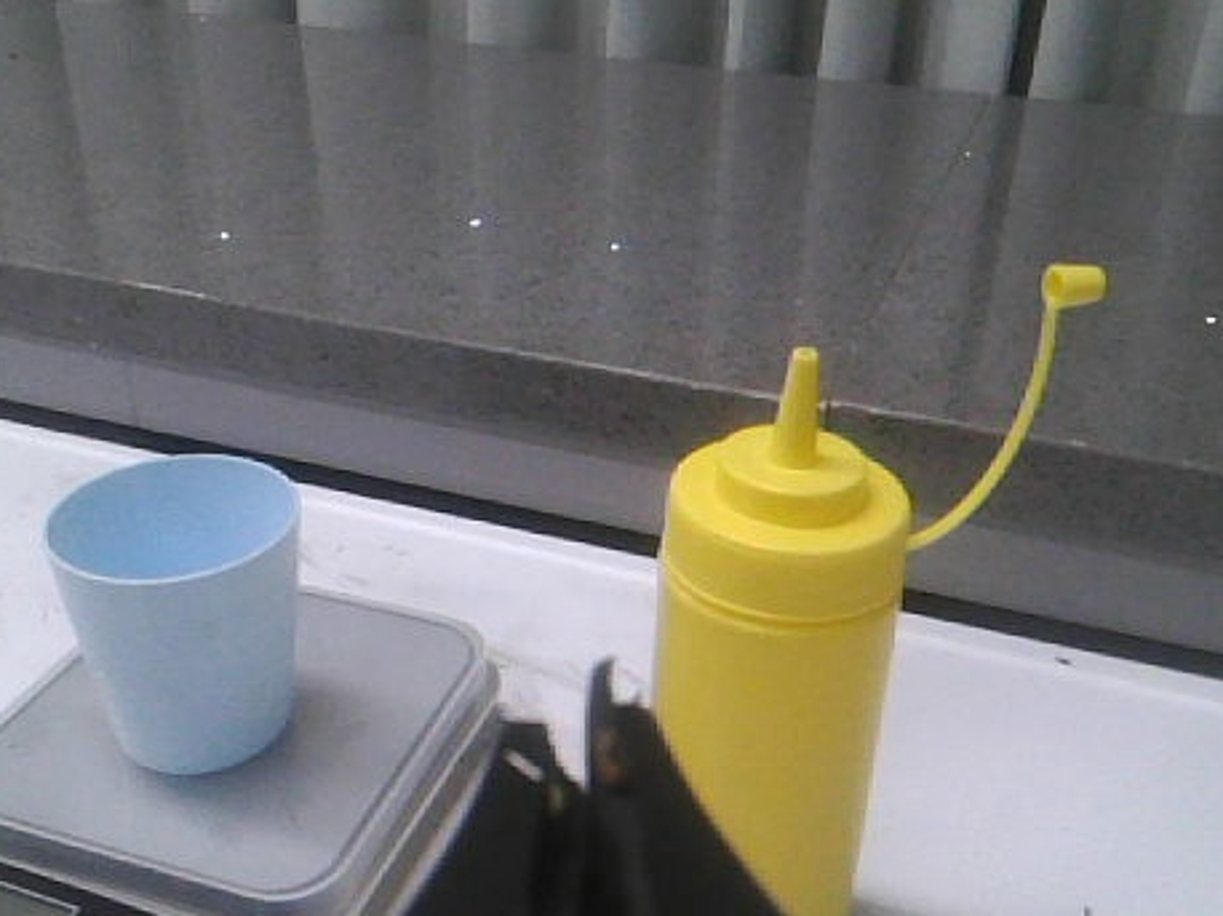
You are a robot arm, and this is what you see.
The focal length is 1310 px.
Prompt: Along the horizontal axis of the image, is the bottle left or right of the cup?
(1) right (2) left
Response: (1)

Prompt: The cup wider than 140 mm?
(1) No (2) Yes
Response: (1)

